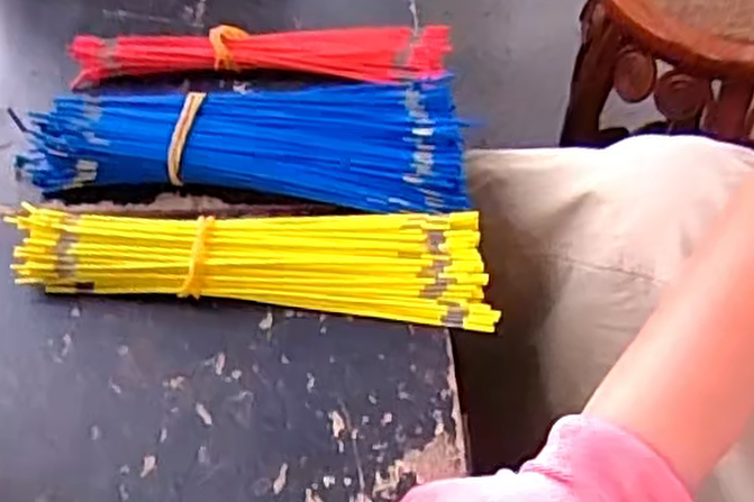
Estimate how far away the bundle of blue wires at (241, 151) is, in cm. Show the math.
Opposite edges: (15, 165), (461, 142)
Physical size ≈ 26.0 cm
Apparent size = sqrt((461 - 15)^2 + (165 - 142)^2) = 447 px
Focal length ≈ 870 px
Depth = focal length * physical size / apparent size = 870 * 26.0 / 447 = 50.6 cm
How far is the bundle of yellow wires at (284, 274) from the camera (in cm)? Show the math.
Opposite edges: (13, 262), (483, 271)
Physical size ≈ 24.7 cm
Apparent size = sqrt((483 - 13)^2 + (271 - 262)^2) = 470 px
Depth = focal length * physical size / apparent size = 870 * 24.7 / 470 = 45.7 cm
